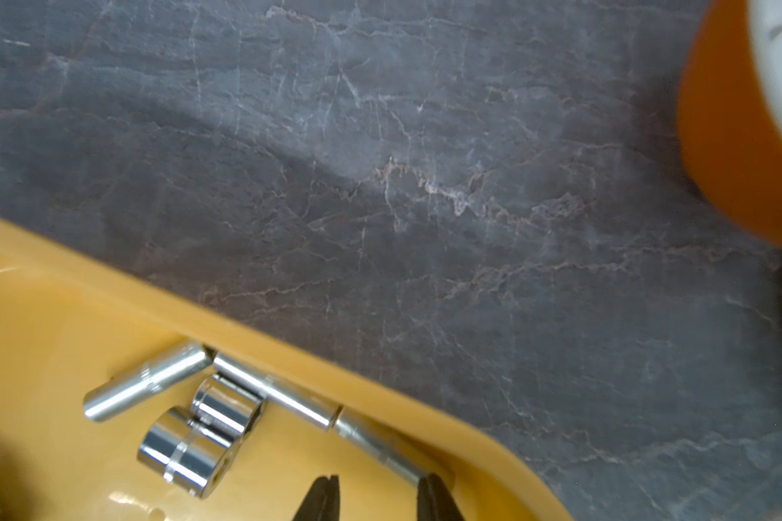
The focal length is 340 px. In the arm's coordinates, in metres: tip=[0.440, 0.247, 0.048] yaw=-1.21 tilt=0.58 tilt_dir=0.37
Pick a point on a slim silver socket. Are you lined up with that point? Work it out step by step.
Slim silver socket: at (376, 443)
Where the gripper would land: (379, 465)
Gap right in the picture ~ -0.001 m
Gap up in the picture ~ 0.007 m
Picture right, in the arm's axes = (cos(yaw), sin(yaw)) = (cos(-1.21), sin(-1.21)) = (0.353, -0.936)
Picture up, in the arm's axes = (-sin(yaw), cos(yaw)) = (0.936, 0.353)
Move = gap right * picture right + gap up * picture up = -0.001 * (0.353, -0.936) + 0.007 * (0.936, 0.353) = (0.006, 0.003) m
Goal = tip + move = (0.440, 0.247) + (0.006, 0.003) = (0.446, 0.250) m
Length of the move = sqrt(0.006**2 + 0.003**2) = 0.007 m
Lined up (within 0.02 m)? 0.007 < 0.02, so yes
